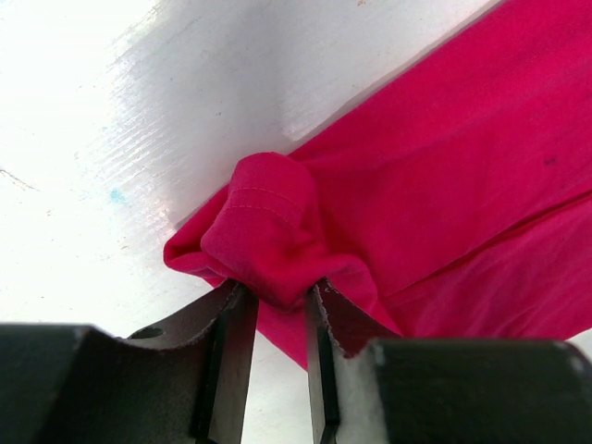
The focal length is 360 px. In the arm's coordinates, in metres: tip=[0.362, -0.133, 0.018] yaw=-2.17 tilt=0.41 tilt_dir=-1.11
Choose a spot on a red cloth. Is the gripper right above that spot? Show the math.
Red cloth: at (438, 203)
Going straight down, the gripper lands at: (280, 267)
Error right in the image: about 0.072 m
Error up in the image: about 0.019 m
Image right, in the arm's axes = (cos(yaw), sin(yaw)) = (cos(-2.17), sin(-2.17)) = (-0.564, -0.826)
Image up, in the arm's axes = (-sin(yaw), cos(yaw)) = (0.826, -0.564)
Move = error right * image right + error up * image up = 0.072 * (-0.564, -0.826) + 0.019 * (0.826, -0.564) = (-0.025, -0.070) m
New position = tip + move = (0.362, -0.133) + (-0.025, -0.070) = (0.337, -0.203) m
Distance to move = sqrt((-0.025)^2 + (-0.070)^2) = 0.074 m
Lined up (within 0.02 m)? 0.074 >= 0.02, so no
